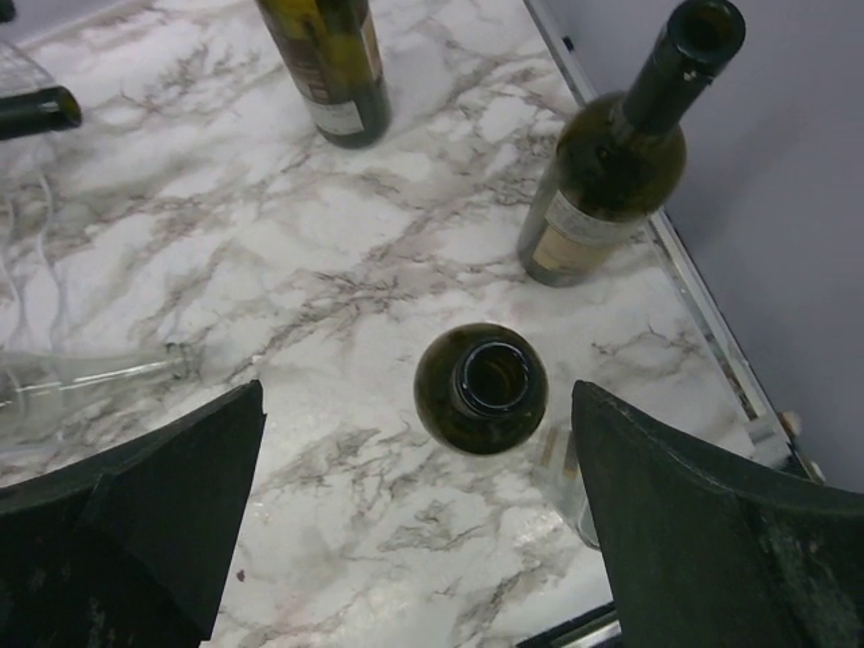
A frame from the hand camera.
**Question:** When the wine bottle near (x=616, y=168) and the dark bottle near (x=49, y=108) are slid together sideways, which edge of the dark bottle near (x=49, y=108) makes contact, left or right?
**Answer:** right

**Question:** If a sheet slid horizontally across the camera's lens and covered the wine bottle near (x=616, y=168) before the dark bottle near (x=49, y=108), which side did it come in from, left or right?
**Answer:** right

